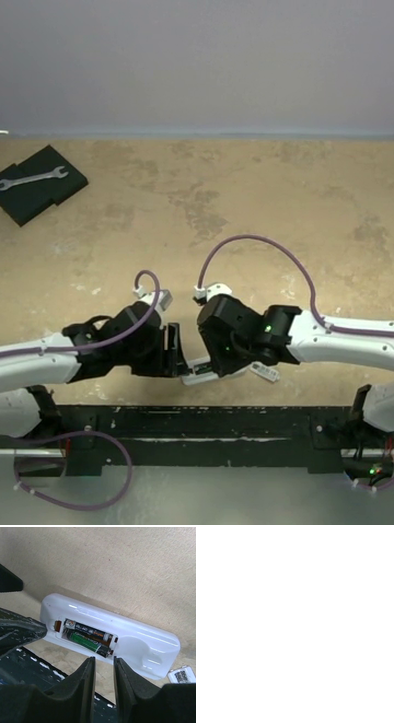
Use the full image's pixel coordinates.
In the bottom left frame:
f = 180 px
(1) What is the fingertip distance to the remote control at (147, 645)?
A: 3.9 centimetres
B: 7.0 centimetres
Solution: A: 3.9 centimetres
